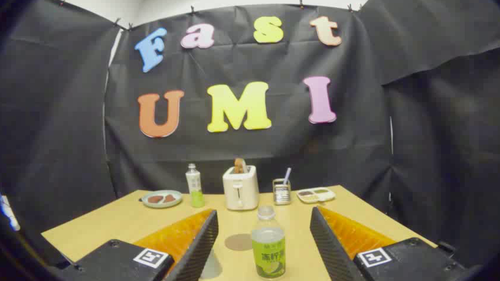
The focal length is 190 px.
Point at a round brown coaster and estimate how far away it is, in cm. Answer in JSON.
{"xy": [236, 241], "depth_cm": 41.9}
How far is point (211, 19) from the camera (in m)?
0.982
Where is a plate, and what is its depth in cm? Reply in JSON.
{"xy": [152, 200], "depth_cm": 64.8}
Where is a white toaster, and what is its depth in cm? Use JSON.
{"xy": [241, 184], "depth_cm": 64.7}
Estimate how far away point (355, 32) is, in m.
0.992
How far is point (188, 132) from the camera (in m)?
0.925
